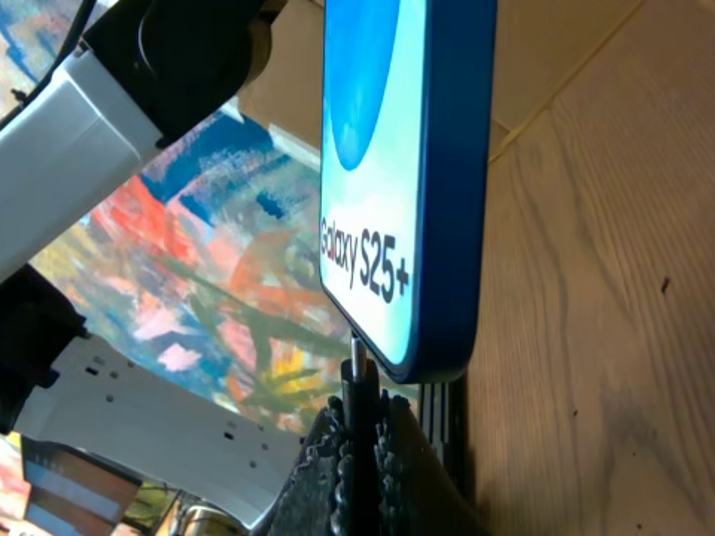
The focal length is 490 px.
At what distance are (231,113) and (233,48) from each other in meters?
0.654

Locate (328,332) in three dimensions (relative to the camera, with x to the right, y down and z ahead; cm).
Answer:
(-6.9, 15.2, 114.1)

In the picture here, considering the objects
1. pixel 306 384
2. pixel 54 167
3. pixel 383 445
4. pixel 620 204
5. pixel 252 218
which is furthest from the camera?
pixel 306 384

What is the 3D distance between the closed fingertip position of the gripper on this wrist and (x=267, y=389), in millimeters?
1299

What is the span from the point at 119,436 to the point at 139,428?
0.013 m

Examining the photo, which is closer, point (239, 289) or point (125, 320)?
point (239, 289)

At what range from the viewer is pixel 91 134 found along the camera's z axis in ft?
0.724

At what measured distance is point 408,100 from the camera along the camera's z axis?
0.063 meters

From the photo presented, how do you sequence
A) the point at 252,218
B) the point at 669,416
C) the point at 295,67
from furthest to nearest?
the point at 252,218, the point at 295,67, the point at 669,416

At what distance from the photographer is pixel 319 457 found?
0.075m

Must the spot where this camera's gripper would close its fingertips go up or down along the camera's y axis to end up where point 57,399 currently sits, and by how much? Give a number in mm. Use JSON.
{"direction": "down", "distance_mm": 51}

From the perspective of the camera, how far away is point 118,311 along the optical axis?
1.210 m

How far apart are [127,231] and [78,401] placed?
0.796m

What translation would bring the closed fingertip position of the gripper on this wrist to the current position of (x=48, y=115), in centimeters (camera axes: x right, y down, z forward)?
(-13.9, -10.4, 12.1)

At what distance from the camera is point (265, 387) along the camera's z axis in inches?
52.35

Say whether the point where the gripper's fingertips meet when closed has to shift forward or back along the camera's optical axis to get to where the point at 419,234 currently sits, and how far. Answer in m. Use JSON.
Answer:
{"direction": "back", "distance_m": 0.035}

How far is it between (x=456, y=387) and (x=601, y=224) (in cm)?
22.7

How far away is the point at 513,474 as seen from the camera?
41.2 cm

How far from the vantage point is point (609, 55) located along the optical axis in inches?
24.01

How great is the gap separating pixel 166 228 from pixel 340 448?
1.014 metres

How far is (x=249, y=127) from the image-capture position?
0.831 metres

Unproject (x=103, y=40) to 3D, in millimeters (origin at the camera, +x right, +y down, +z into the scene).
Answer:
(-109, -97, 203)

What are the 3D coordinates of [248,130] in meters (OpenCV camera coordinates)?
(-0.190, -0.239, 0.833)

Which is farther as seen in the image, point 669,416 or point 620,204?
point 620,204

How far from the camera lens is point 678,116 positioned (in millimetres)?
443

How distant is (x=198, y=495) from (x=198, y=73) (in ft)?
0.900

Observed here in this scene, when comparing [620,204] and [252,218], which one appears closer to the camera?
[620,204]
